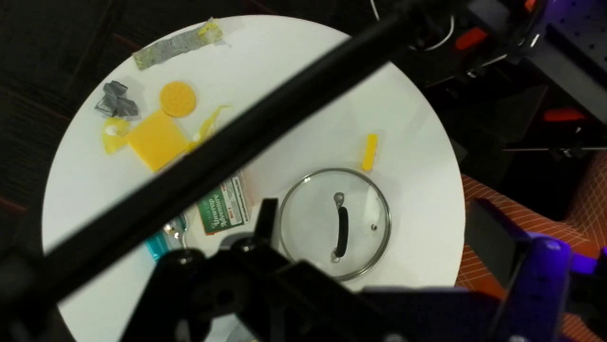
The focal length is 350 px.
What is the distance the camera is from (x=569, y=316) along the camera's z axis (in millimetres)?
891

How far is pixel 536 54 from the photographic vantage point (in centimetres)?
43.9

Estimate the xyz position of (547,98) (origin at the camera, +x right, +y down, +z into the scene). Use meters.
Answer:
(0.969, -0.293, 1.397)

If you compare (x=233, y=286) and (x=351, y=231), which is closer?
(x=233, y=286)

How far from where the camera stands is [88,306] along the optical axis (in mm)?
485

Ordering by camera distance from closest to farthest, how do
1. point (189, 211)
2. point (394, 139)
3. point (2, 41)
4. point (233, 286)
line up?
point (233, 286) → point (189, 211) → point (394, 139) → point (2, 41)

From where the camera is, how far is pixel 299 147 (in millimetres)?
505

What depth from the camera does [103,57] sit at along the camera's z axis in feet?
3.700

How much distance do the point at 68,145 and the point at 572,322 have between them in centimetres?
117.0

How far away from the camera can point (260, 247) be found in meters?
0.115

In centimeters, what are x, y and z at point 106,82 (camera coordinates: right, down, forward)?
(-26.0, -11.6, 45.5)

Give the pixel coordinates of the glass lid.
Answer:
(326, 228)

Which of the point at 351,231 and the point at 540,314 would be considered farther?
the point at 351,231

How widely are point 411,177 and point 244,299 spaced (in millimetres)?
449

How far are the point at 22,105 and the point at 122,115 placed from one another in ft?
3.061

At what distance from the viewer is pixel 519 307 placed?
7.9 cm

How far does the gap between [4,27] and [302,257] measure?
124.9 centimetres

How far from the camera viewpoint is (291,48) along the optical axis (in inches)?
19.35
